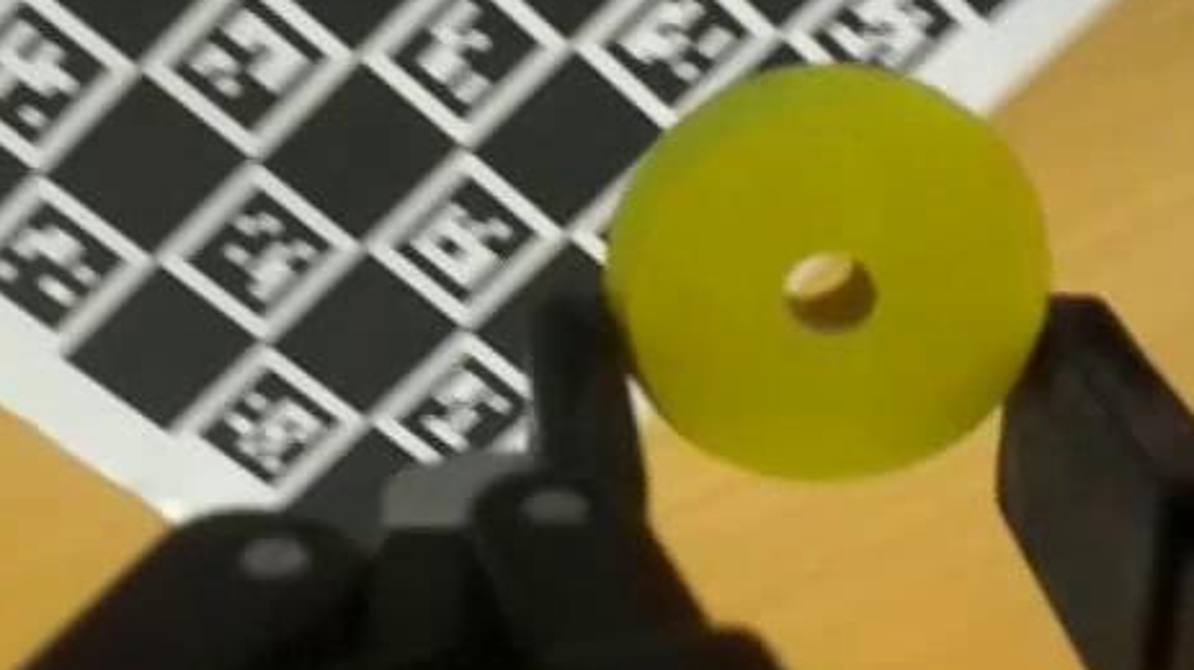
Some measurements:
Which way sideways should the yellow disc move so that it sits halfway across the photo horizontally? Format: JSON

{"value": "left"}

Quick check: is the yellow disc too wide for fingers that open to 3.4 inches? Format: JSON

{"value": false}

